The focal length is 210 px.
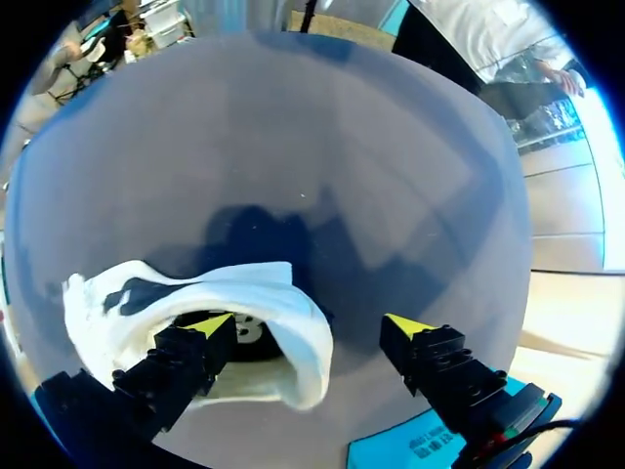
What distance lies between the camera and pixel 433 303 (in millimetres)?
225

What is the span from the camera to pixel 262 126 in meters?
0.186

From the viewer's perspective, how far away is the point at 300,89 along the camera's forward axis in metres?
0.195

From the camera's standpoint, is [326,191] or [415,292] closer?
[326,191]

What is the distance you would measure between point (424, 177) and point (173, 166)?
0.952ft

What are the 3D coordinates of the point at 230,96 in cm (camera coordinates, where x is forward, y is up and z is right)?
(17.8, 16.0, -8.9)

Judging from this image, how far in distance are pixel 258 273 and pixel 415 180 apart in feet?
0.680

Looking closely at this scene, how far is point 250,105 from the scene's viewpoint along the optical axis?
183 mm

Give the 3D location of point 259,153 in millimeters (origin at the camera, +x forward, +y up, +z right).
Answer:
(185, 83, -50)

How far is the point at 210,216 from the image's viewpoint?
17.5cm

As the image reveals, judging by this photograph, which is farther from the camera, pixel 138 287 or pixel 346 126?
pixel 346 126

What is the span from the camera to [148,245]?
0.161 m

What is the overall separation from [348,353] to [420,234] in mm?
160

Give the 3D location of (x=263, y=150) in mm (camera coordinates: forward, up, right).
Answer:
(186, 87, -46)

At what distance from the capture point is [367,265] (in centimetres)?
20.6

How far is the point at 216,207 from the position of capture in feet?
0.580

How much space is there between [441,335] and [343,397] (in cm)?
20.1

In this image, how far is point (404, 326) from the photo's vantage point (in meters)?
0.081

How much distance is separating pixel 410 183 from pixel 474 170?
0.557ft

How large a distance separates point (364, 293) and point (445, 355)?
0.489 feet

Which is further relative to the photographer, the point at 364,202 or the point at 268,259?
the point at 364,202
